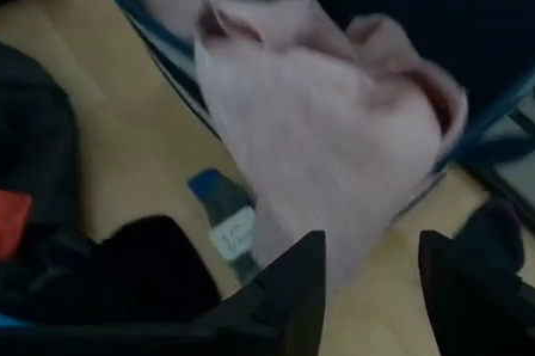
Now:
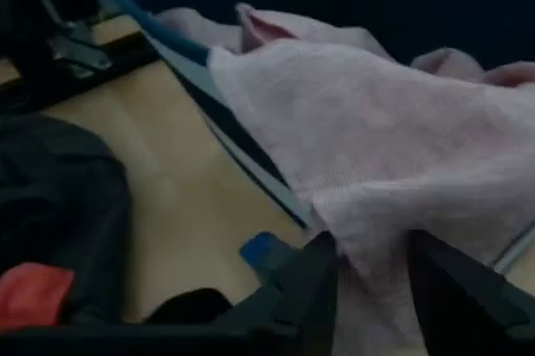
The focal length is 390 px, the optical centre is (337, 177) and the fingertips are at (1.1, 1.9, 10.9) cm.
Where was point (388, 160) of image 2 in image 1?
[313, 168]
